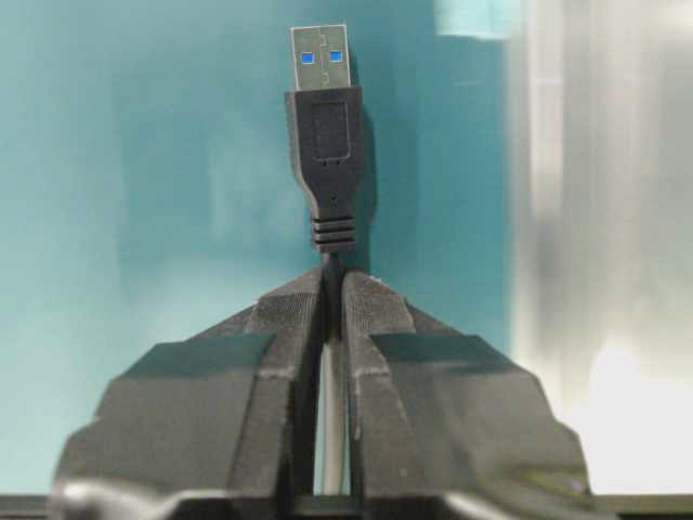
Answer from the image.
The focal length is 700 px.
distance from camera to point 471,212 (cm)?
15.7

Tell me the distance between the camera and point 439,64. I need it in cm.
14.7

Point 280,147: less than 7 cm from camera?
No.

